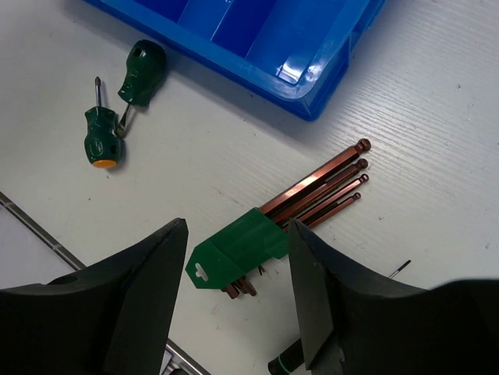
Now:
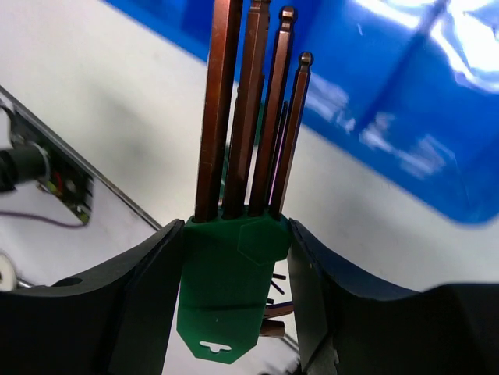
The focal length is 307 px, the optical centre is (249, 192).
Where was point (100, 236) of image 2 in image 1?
out of view
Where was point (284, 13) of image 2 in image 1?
moved
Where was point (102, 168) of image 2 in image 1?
out of view
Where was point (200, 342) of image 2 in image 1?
moved
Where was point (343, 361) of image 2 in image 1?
on the gripper
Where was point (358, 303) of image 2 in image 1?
on the gripper
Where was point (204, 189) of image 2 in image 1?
moved
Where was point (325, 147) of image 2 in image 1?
[199, 103]
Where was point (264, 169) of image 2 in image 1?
moved
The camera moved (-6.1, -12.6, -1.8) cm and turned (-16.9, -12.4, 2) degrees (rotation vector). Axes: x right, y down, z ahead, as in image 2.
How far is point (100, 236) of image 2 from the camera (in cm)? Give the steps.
Same point in image 1: out of view, so can't triangulate
Depth ≈ 51.1 cm
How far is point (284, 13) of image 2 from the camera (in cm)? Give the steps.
Same point in image 1: it moved, so can't triangulate
Depth ≈ 9.9 cm
